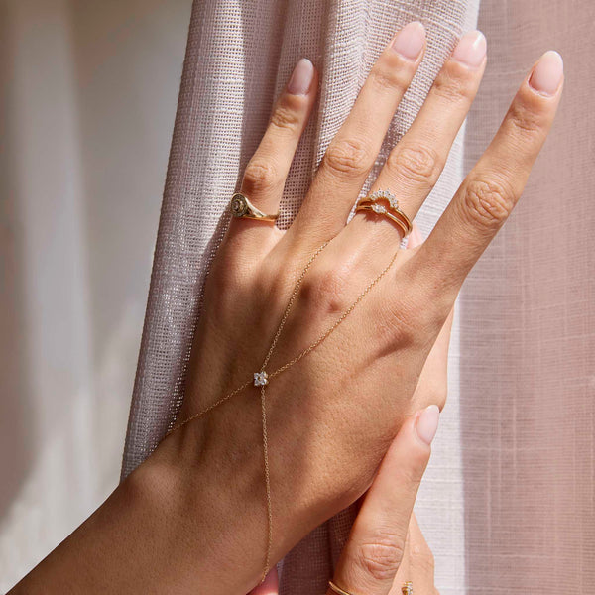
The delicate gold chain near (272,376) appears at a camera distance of 29.4cm.
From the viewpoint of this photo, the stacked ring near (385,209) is 29.5cm away.
